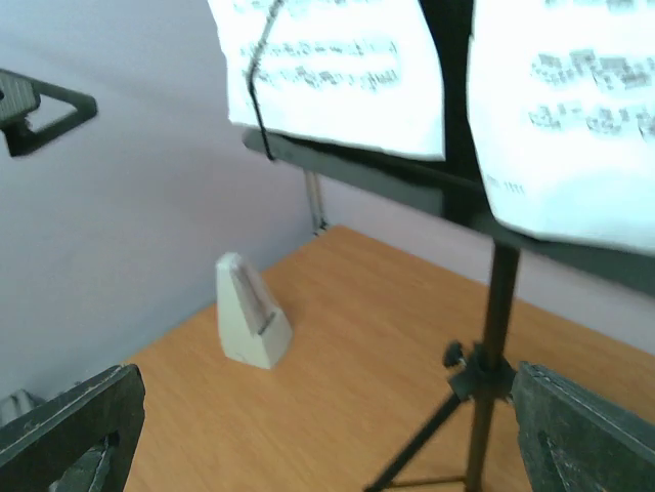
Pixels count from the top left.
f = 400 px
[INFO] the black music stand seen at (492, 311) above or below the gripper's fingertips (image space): above
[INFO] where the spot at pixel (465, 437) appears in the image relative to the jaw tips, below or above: below
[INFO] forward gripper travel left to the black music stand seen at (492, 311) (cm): 18
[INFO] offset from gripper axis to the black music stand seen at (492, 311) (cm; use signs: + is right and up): +12, -11
